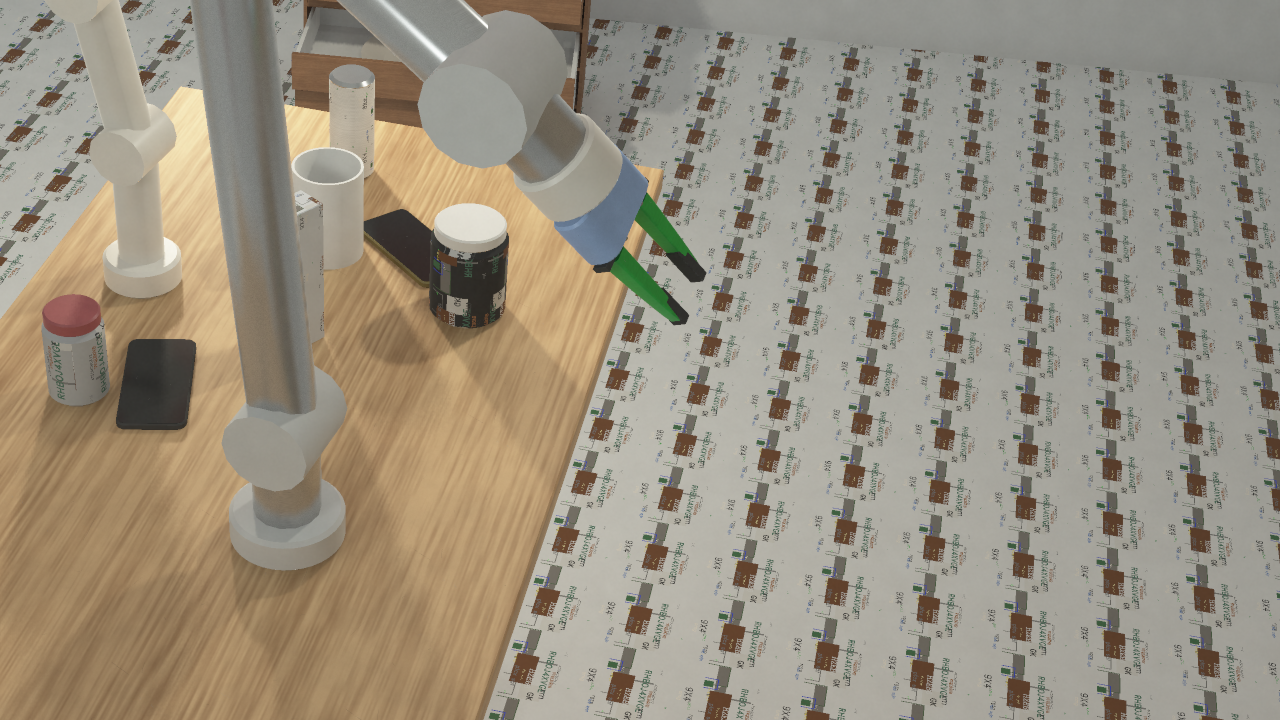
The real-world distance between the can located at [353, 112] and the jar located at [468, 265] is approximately 1 foot.
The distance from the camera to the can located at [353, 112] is 8 feet.
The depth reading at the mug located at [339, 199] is 7 feet.
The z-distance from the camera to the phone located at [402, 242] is 7 feet.
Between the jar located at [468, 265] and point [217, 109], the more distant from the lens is the jar located at [468, 265].
